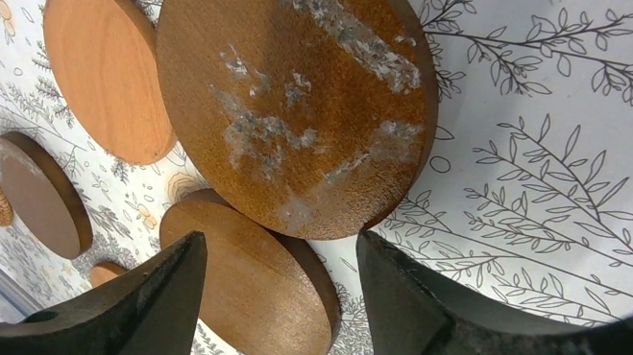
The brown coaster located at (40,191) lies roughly 233mm from the fingertips.
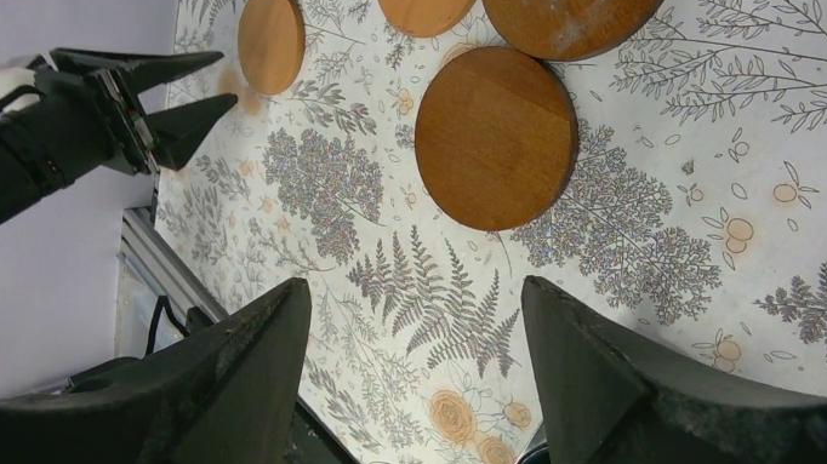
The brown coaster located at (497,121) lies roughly 182mm from the fingertips.
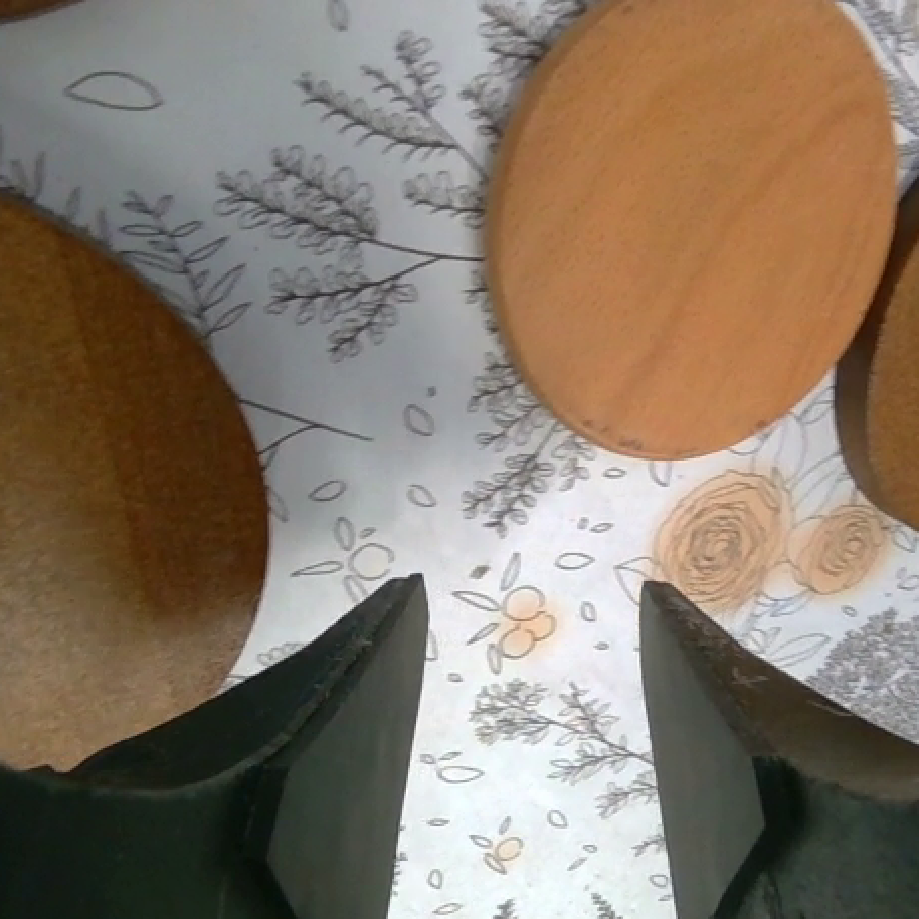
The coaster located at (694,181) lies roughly 80mm from the fingertips.
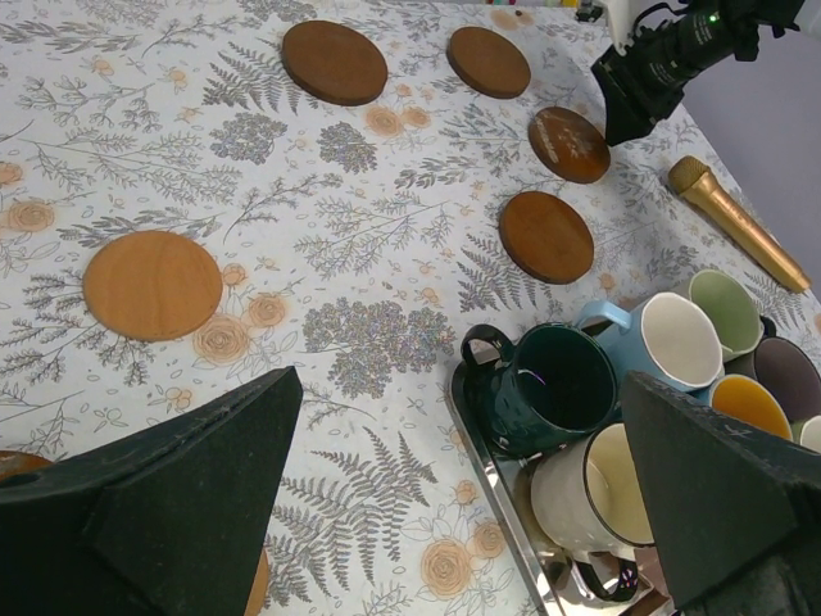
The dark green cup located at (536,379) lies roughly 342mm from the fingertips.
